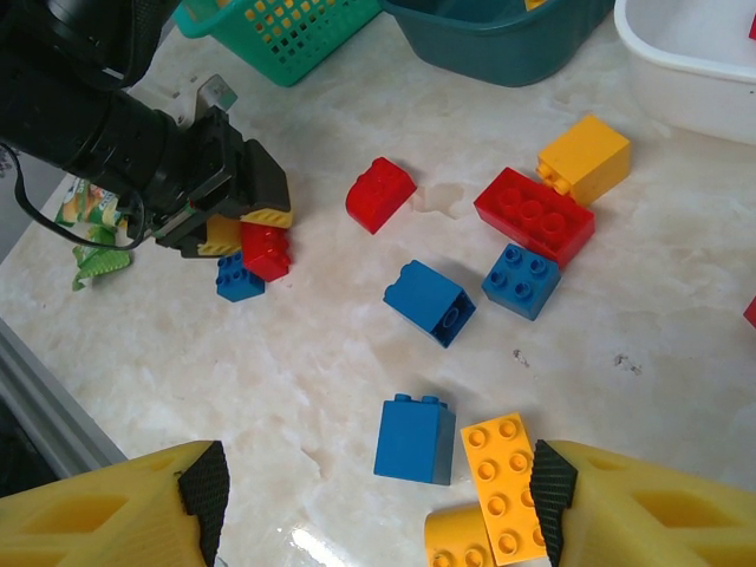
the yellow brick located at (586,160) span across: 4 cm
the blue square brick located at (523,278) real width: 3 cm
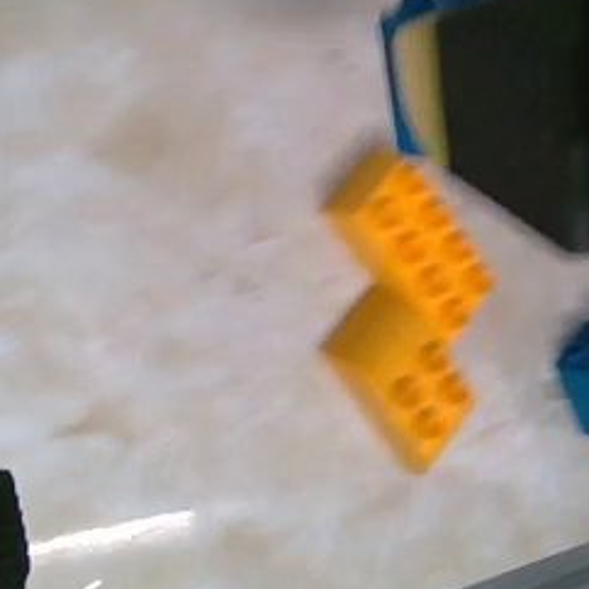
the yellow lego located at (385,349) span across: 3 cm
